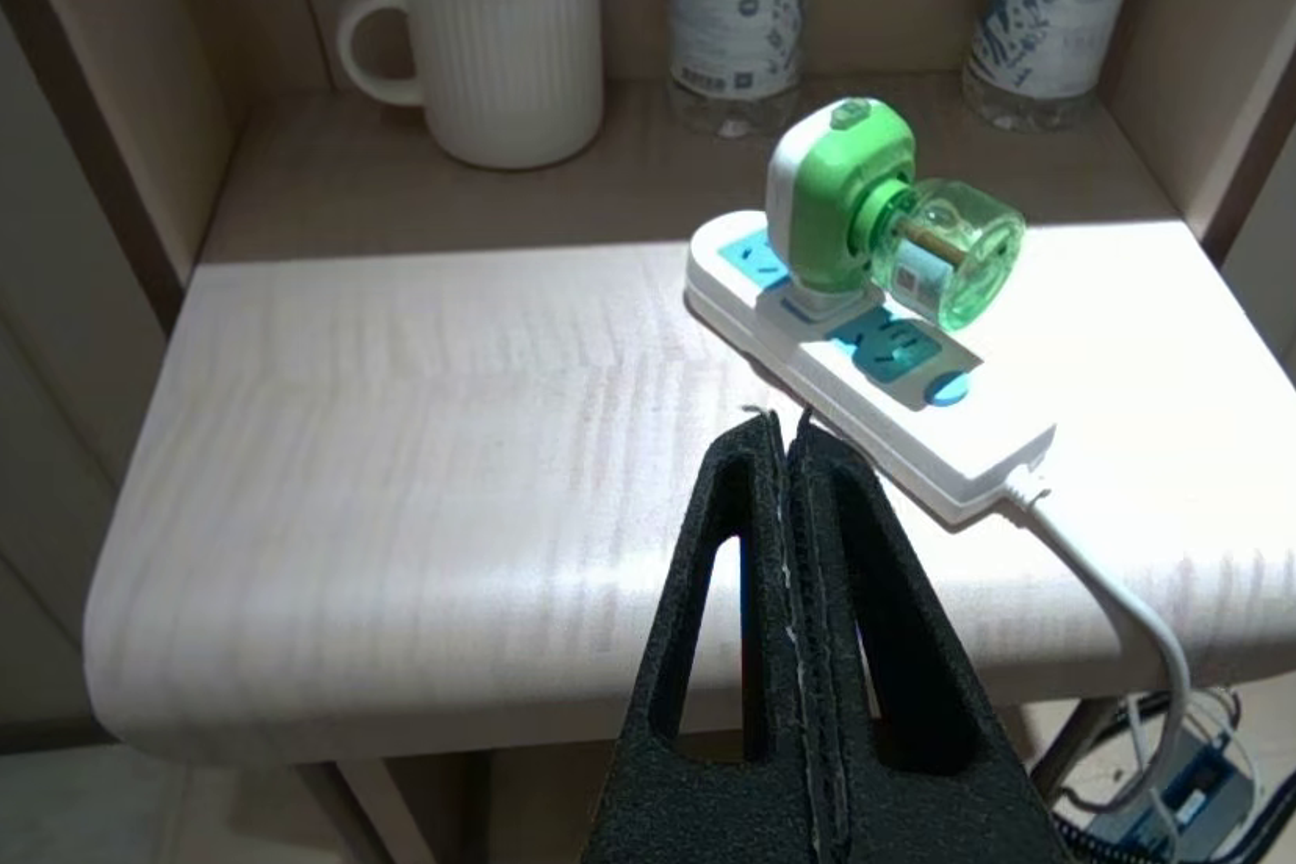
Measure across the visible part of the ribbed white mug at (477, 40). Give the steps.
Physical size: about 12.5 cm
Endpoints: (338, 40), (600, 40)
Apparent size = 600 - 338 = 262 px
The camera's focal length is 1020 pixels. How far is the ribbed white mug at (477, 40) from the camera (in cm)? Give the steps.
Depth = focal length * physical size / apparent size = 1020 * 12.5 / 262 = 48.7 cm
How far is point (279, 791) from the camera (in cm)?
107.8
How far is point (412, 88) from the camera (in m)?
0.501
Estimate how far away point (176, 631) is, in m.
0.345
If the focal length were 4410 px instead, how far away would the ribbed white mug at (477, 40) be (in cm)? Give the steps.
Depth = focal length * physical size / apparent size = 4410 * 12.5 / 262 = 210.4 cm
